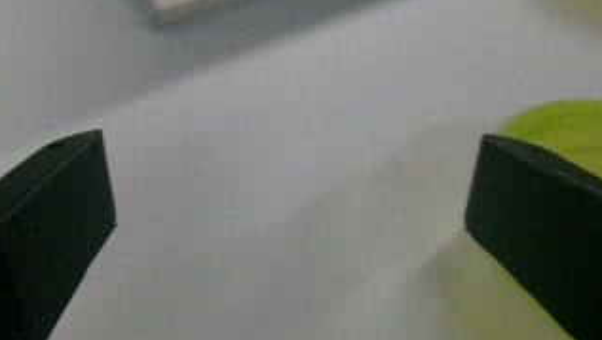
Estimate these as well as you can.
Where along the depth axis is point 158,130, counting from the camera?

0.201 m

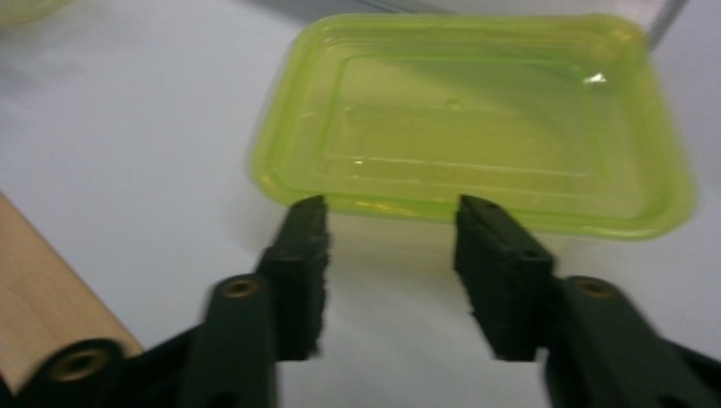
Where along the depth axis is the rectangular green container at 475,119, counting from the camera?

0.208 m

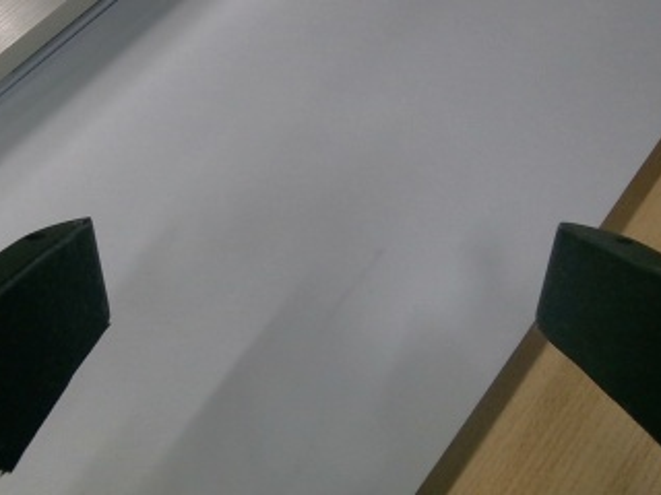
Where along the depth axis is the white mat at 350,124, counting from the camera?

0.167 m

